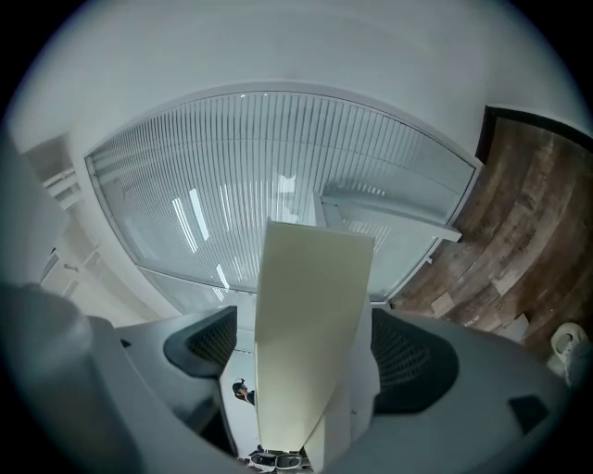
farther from camera: the point at (247, 131) or the point at (206, 229)?
a: the point at (206, 229)
b: the point at (247, 131)
a
Which lies at a shorter distance from the camera: the point at (403, 307) or the point at (244, 221)?
a: the point at (244, 221)
b: the point at (403, 307)
a
Distance of the point at (401, 285) relative to the point at (403, 307)?
a: 9.5 inches
b: 14.5 inches
c: 22.2 inches
d: 6.2 inches
d
If you stretched a string from the point at (206, 229) straight to the point at (170, 253), how long would it be?
a: 18.0 inches
b: 31.6 inches
a
What distance is the point at (170, 253) from the camera at?
a: 81.8 inches
b: 29.7 inches
c: 49.3 inches
b
How far away from the viewer does the point at (401, 285) sit?
a: 46.9 inches
b: 32.4 inches
b
